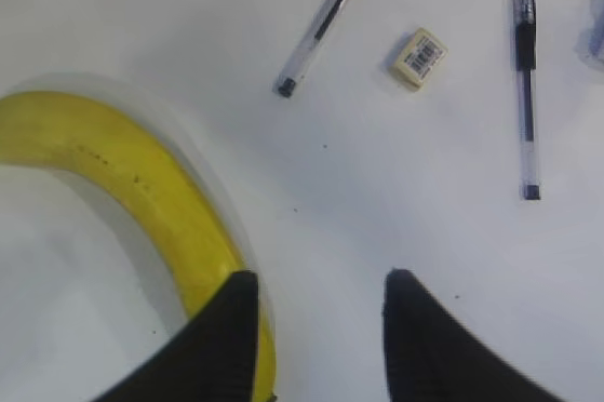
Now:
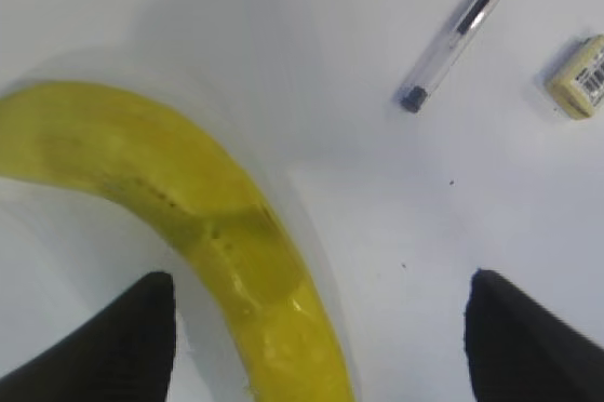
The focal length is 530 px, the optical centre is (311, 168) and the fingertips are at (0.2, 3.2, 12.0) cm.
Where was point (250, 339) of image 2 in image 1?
[171, 252]
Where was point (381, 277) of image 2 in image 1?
[276, 218]
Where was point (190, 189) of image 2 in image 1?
[118, 152]
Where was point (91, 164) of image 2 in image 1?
[50, 142]
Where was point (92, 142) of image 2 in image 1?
[51, 129]
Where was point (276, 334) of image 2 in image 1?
[187, 243]
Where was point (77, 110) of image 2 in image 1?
[39, 108]
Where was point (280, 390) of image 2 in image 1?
[195, 285]
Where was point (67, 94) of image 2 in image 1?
[32, 99]
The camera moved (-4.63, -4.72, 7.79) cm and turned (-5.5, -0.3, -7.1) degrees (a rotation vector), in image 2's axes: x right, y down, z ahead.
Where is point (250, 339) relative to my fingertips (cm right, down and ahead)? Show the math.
Same point in image 1: (171, 252)
Lens distortion: small
With the camera's turn undone = (171, 252) rotated by (5.5, 0.3, 7.1) degrees = (169, 183)
Disparity in y = 183 - 339 = -156 px
Pixels from centre = 183 - 168 = 15 px
Depth = (focal length * move down - pixels from centre * move ahead) / disparity = (530 * (-4.72) - 15 * 7.79) / (-156) = (-2501.6 - 116.85) / (-156) = -2618.45 / (-156) = 16.8 cm
Right of the camera = (x - centre x) * depth / focal length = (250 - 311) * 16.8 / 530 = -1.9 cm
Down from the camera = (y - centre y) * depth / focal length = (339 - 168) * 16.8 / 530 = 5.4 cm
From the fingertips = (right, down, depth) - fingertips = (-1.9, 5.4, 16.8) - (0.2, 3.2, 12.0) = (-2.1, 2.2, 4.8) cm
Would closing now pinch that exact spot? no
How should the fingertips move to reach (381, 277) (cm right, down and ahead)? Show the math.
Same point in image 1: (276, 218)
Lens distortion: small
With the camera's turn undone = (276, 218) rotated by (5.5, 0.3, 7.1) degrees = (276, 163)
Disparity in y = 163 - 277 = -114 px
Pixels from centre = 163 - 168 = -5 px
Depth = (focal length * move down - pixels from centre * move ahead) / disparity = (530 * (-4.72) - (-5) * 7.79) / (-114) = (-2501.6 - (-38.95)) / (-114) = -2462.65 / (-114) = 21.6 cm
Right of the camera = (x - centre x) * depth / focal length = (381 - 311) * 21.6 / 530 = 2.9 cm
Down from the camera = (y - centre y) * depth / focal length = (277 - 168) * 21.6 / 530 = 4.4 cm
From the fingertips = (right, down, depth) - fingertips = (2.9, 4.4, 21.6) - (0.2, 3.2, 12.0) = (2.7, 1.2, 9.6) cm
Would closing now pinch that exact spot? no
